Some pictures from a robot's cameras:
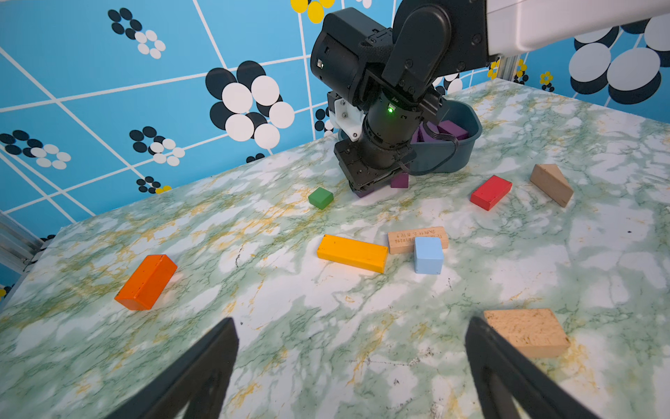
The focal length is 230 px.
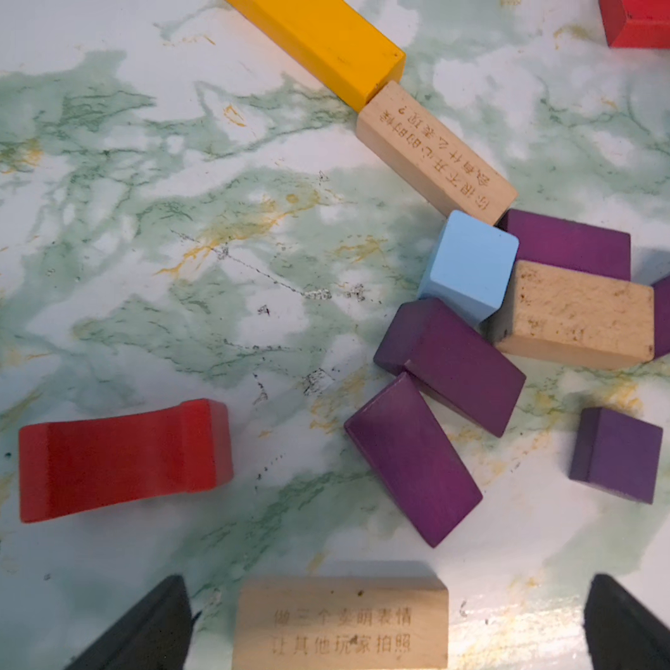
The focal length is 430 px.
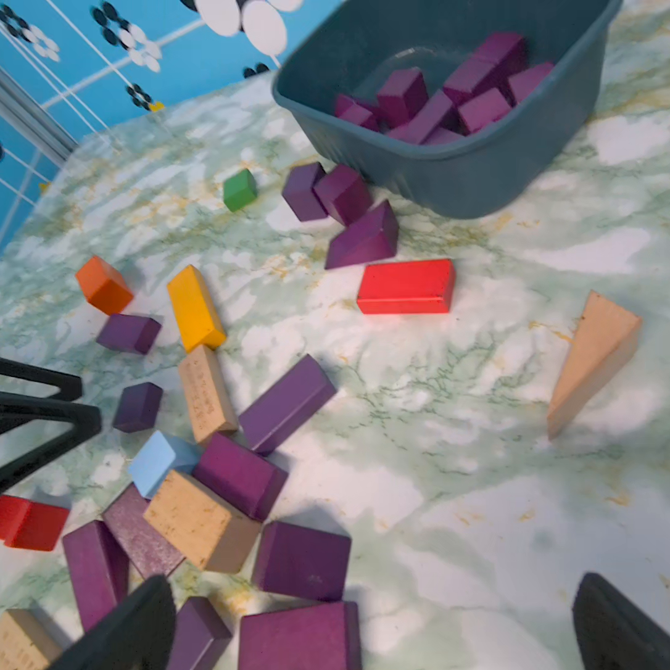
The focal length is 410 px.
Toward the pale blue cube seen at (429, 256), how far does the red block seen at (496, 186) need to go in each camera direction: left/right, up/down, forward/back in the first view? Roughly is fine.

13 centimeters left, then 8 centimeters down, then 8 centimeters back

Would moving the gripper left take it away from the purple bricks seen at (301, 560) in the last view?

no

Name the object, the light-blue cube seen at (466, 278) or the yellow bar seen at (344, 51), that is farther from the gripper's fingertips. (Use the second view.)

the yellow bar

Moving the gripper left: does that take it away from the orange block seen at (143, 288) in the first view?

no

